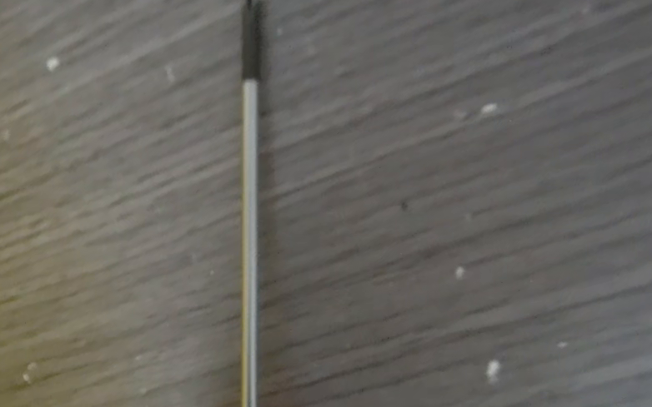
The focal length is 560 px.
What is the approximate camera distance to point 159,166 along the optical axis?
0.325 ft

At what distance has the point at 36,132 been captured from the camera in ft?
0.332

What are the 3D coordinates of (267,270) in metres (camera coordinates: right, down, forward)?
(-0.011, 0.012, 0.098)

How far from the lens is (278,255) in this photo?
0.321 feet

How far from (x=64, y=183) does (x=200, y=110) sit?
29mm

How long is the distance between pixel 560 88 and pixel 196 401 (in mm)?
78

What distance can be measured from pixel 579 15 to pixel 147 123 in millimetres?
68

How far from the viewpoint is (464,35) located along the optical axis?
0.303 feet

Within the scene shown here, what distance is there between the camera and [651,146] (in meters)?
0.091

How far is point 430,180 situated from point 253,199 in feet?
0.095

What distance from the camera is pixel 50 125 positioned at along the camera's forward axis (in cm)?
10.1

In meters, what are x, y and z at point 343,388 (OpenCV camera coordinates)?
(0.003, 0.031, 0.098)

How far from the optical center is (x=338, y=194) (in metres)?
0.096

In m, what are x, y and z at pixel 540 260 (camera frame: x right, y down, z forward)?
(0.033, 0.009, 0.093)

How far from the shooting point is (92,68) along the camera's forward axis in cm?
9.9

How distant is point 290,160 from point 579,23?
0.045 meters

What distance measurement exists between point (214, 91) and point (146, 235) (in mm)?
27

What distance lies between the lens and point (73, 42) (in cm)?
9.9
